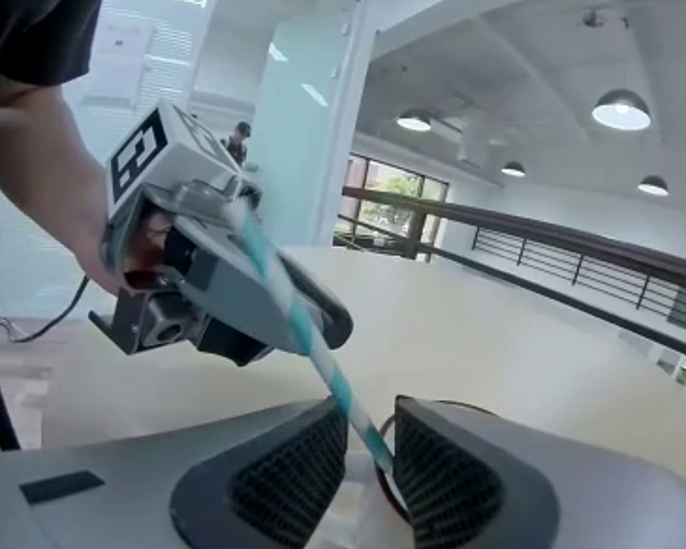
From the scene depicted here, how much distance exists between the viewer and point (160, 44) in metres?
1.081

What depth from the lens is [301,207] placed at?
6.320 feet

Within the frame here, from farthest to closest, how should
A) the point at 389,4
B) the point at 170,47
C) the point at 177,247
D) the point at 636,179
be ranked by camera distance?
the point at 636,179, the point at 389,4, the point at 170,47, the point at 177,247

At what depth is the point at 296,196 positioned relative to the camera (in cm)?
188.8

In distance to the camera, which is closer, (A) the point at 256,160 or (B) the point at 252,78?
(B) the point at 252,78

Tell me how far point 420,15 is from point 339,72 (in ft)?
2.236

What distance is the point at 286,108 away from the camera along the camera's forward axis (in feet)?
5.292

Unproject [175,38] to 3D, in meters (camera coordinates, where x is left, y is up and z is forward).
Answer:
(0.906, 1.191, 1.098)

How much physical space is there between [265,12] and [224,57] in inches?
14.85

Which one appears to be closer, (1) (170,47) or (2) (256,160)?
(1) (170,47)

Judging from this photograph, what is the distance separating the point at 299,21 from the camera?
1.373 metres

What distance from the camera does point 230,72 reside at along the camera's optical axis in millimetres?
1379

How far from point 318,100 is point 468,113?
3472mm

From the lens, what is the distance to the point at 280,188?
1.847 meters

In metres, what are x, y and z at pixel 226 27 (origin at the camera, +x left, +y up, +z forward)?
(0.703, 1.378, 1.237)

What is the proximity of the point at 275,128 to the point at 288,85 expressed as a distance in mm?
286

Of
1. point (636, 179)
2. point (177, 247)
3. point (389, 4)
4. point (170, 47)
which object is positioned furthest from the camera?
point (636, 179)

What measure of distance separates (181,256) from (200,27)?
173.3 cm

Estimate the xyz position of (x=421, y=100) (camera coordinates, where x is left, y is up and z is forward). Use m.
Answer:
(-1.206, 2.740, 3.882)

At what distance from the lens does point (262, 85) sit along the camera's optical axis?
149.4 centimetres

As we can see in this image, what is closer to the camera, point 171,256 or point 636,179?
point 171,256

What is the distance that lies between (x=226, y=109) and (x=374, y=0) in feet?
3.993

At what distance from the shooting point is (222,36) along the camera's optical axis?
1256 mm
